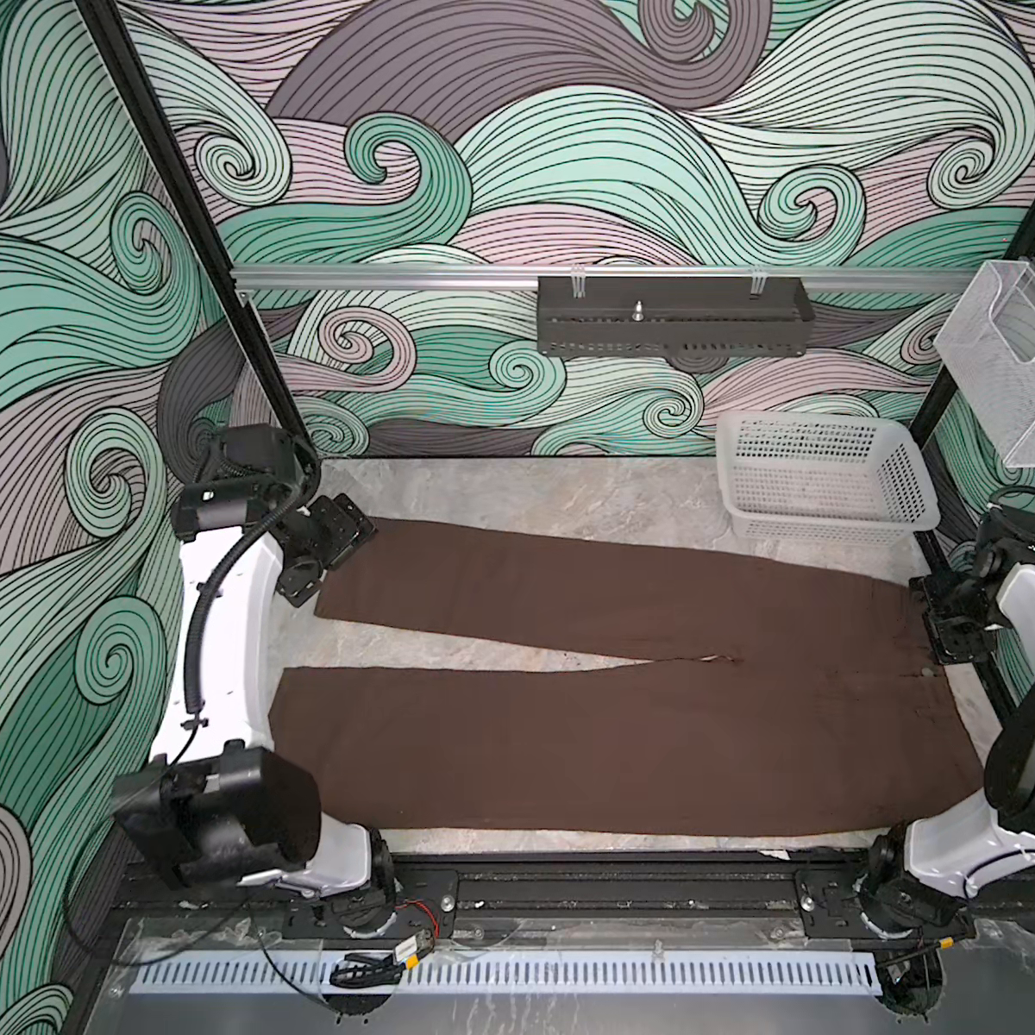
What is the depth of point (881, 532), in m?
1.051
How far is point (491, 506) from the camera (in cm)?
117.6
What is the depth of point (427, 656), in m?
0.970
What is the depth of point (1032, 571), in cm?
60.5
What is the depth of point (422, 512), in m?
1.168
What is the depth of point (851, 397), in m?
1.195
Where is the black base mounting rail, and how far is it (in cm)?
(828, 890), 75.3 cm
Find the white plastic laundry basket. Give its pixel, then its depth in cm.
(784, 479), 121.6 cm
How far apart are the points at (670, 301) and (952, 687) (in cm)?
72.0
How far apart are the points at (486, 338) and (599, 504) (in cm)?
36.2
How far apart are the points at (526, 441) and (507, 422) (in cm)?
5.5
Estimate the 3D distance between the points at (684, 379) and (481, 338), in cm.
38.1
